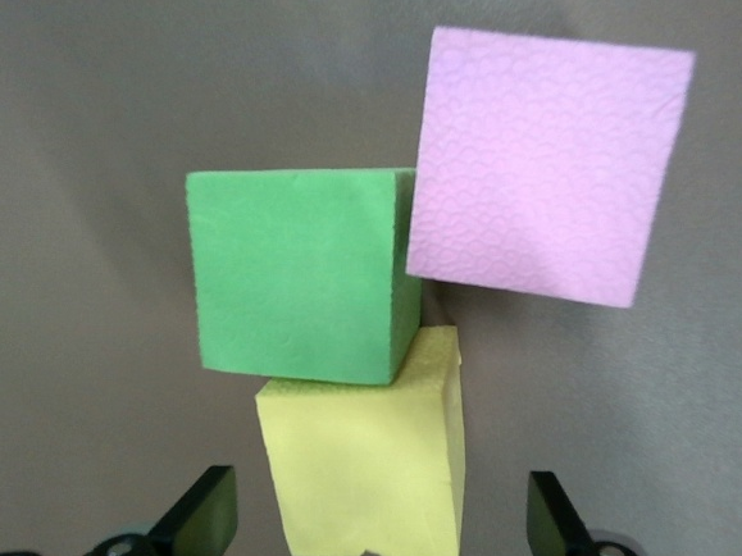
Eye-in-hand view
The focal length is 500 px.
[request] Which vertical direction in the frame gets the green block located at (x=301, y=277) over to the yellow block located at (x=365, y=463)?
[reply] down
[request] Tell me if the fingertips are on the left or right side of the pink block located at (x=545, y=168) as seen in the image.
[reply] left
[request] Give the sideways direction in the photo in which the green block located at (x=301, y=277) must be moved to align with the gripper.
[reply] right
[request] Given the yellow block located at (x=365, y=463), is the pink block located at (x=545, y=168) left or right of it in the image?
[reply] right
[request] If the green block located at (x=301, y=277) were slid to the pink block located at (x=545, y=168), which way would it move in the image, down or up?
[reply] up
